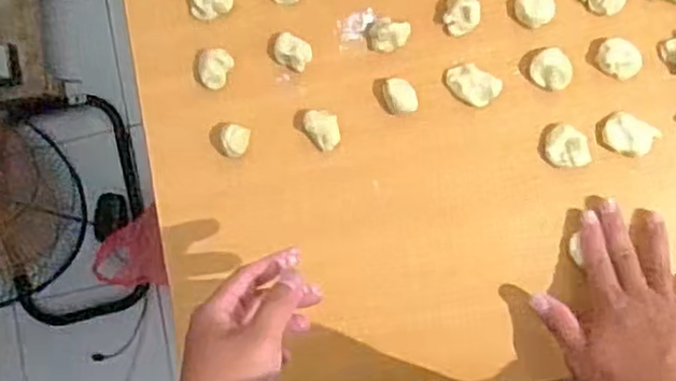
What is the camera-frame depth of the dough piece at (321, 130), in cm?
65.2
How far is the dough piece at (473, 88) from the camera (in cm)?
64.0
